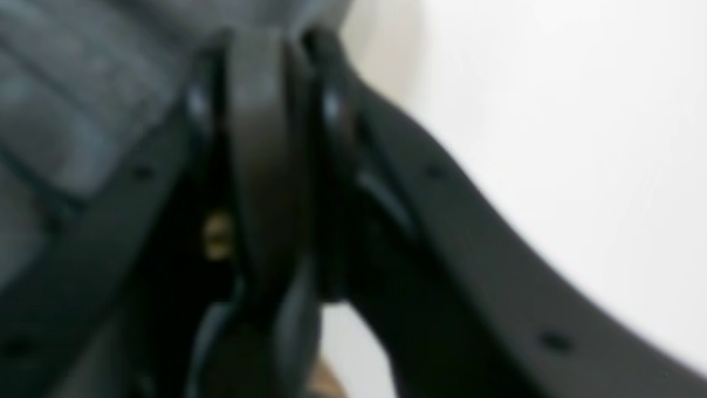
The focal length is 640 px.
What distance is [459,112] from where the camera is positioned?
0.445 ft

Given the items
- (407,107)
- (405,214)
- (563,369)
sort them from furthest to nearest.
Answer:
(407,107) > (405,214) > (563,369)

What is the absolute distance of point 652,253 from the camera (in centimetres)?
14.1

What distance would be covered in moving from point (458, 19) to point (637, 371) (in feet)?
0.301

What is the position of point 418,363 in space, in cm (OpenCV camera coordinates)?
(0.8, 2.0, 8.4)

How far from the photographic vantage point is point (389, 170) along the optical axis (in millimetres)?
86

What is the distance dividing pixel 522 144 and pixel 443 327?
0.239 ft

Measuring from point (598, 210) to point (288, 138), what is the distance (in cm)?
7.7

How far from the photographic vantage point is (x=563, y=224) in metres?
0.139

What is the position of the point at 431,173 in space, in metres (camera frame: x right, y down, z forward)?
(0.010, -0.004, 0.086)

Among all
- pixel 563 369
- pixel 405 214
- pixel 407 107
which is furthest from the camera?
pixel 407 107

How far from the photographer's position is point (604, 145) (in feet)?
0.454

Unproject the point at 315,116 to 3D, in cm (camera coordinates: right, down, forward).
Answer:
(-0.6, -1.3, 9.6)

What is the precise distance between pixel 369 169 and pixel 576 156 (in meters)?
0.065

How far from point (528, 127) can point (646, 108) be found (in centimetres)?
2.5

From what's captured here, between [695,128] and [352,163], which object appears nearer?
[352,163]

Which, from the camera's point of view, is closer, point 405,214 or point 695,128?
point 405,214

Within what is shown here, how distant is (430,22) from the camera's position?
0.439ft

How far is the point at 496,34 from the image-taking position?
0.443ft

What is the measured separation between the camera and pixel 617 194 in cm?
13.9

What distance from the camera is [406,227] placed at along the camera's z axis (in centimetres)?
8.0

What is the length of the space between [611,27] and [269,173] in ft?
0.285
